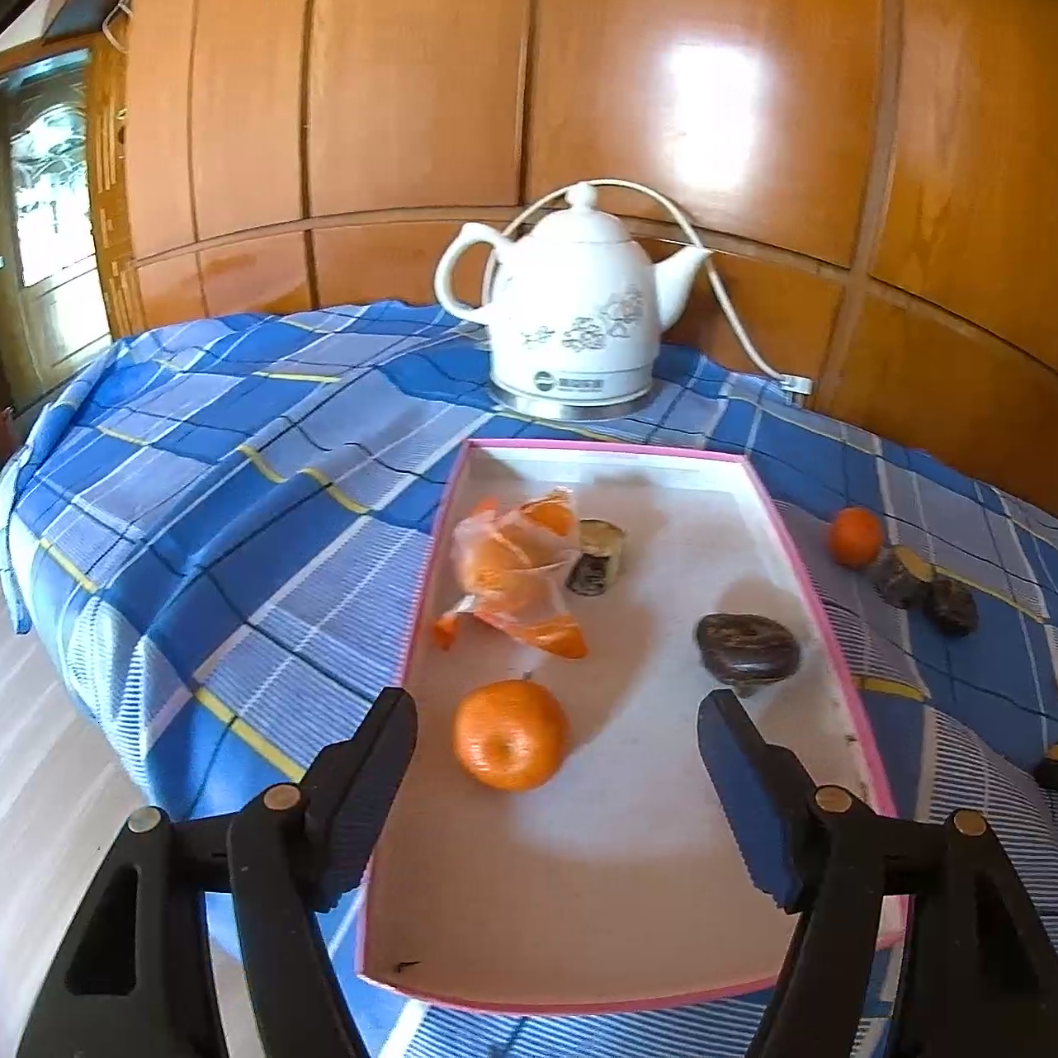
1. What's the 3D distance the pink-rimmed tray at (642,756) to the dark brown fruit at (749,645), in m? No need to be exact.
About 0.06 m, straight-line.
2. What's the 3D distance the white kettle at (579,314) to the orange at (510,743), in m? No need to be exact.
About 0.31 m, straight-line.
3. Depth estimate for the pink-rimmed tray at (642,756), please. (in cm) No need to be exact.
I'd say 19 cm.
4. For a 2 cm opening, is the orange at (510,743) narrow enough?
No
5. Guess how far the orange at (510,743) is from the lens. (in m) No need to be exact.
Maybe 0.16 m.
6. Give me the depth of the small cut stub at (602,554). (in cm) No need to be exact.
Around 25 cm.
